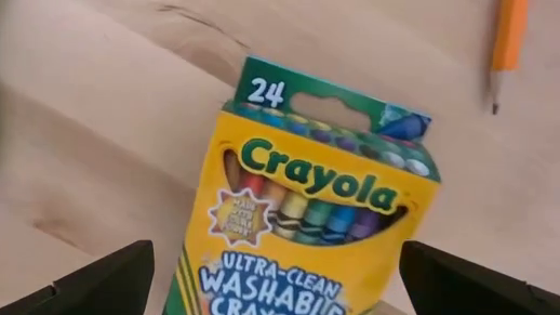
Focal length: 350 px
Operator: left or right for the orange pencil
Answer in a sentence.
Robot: To center on the orange pencil, the arm must translate right.
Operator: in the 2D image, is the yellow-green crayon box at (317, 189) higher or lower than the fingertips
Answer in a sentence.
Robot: In the 2D image, the yellow-green crayon box at (317, 189) appears higher than the fingertips.
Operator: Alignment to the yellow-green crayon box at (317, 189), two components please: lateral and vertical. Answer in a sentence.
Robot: Aligning the claw with the yellow-green crayon box in the gripper frame takes 1cm to the right and 2cm up.
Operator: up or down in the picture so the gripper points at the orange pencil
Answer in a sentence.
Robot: In the camera picture, the jaws need to travel toward the orange pencil by going up.
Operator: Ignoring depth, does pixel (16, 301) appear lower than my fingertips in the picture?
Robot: Yes.
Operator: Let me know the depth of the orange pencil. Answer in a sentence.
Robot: Seen from the camera, the orange pencil lies at a depth of 11cm.
